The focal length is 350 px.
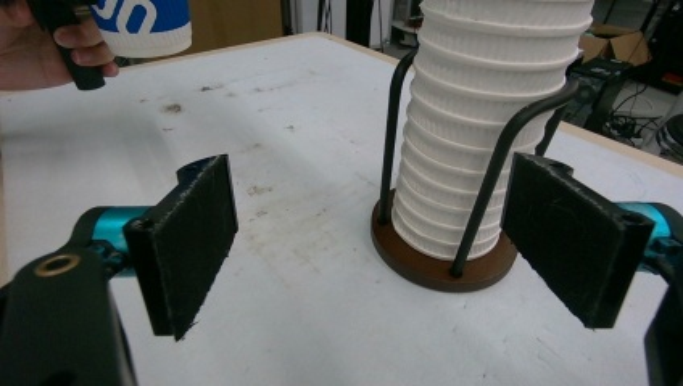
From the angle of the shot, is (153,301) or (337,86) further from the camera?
(337,86)

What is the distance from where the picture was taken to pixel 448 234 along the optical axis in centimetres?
21.9

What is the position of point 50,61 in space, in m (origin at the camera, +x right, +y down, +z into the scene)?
(-0.252, -0.114, 0.301)

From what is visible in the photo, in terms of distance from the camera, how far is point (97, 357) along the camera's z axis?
0.150 feet

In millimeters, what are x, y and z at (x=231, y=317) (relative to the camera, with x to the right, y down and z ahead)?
(-66, 75, 210)

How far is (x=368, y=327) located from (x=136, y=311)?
0.14 meters

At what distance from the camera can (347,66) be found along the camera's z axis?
558 millimetres

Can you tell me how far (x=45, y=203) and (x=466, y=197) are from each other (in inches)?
13.00

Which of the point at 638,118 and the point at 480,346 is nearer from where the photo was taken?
the point at 480,346

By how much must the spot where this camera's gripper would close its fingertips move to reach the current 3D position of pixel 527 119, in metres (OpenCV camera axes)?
(0.074, -0.041, 0.042)

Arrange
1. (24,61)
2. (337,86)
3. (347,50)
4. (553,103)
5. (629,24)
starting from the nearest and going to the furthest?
1. (553,103)
2. (24,61)
3. (337,86)
4. (347,50)
5. (629,24)

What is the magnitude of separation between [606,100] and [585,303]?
72.60 inches

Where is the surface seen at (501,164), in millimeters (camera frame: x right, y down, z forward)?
(77, -14, 166)

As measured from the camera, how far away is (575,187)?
0.265 ft

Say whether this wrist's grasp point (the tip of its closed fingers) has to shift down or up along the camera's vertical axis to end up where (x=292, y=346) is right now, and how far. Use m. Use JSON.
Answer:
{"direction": "down", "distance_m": 0.078}

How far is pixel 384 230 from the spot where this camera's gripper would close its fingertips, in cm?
14.4

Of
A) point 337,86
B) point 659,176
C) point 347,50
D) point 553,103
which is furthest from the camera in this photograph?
point 347,50

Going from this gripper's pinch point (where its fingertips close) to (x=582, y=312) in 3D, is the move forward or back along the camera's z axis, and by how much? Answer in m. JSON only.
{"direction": "back", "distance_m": 0.036}

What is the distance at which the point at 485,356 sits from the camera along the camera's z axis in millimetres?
193

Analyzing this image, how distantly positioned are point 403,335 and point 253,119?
303mm

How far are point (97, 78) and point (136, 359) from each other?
25.4 cm

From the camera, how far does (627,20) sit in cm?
234.2

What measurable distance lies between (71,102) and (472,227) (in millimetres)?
505

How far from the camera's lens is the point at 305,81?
0.51 meters

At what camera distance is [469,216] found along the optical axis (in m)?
0.19

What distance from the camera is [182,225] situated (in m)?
0.08

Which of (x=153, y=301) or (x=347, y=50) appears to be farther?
(x=347, y=50)
